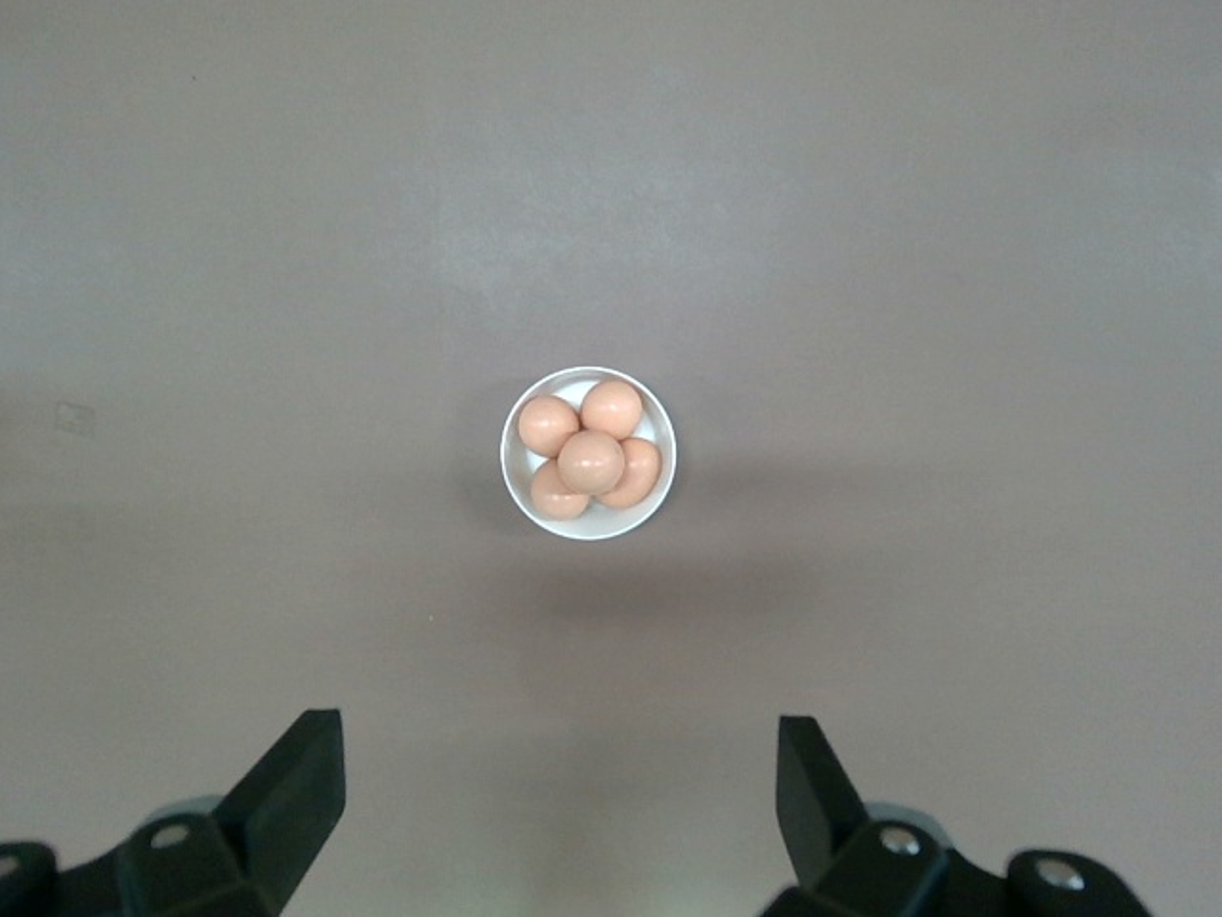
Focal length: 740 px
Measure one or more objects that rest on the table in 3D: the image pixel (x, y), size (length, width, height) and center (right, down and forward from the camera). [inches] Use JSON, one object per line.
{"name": "white bowl", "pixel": [518, 465], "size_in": [4.7, 4.6, 1.5], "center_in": [-0.6, -0.2, 20.9]}

